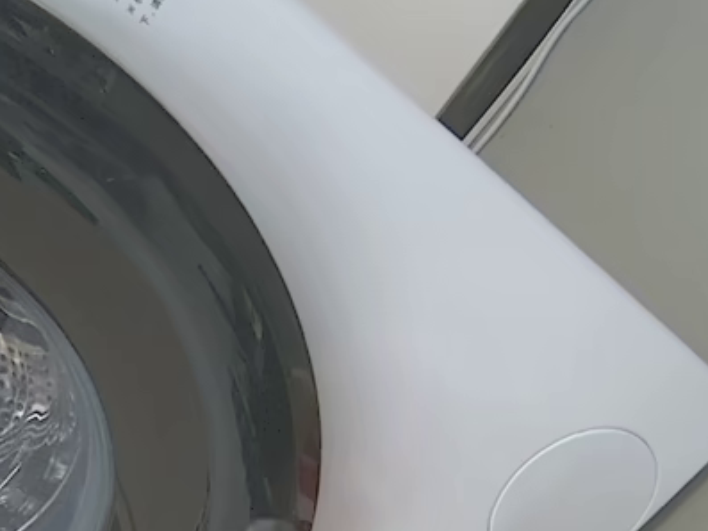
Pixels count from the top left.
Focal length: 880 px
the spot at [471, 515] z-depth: 50.0 centimetres.
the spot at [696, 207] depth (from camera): 66.9 centimetres.
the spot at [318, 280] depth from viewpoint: 41.3 centimetres.
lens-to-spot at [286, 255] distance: 40.5 centimetres.
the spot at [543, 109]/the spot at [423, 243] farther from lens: The spot at [543, 109].
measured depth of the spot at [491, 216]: 42.5 centimetres.
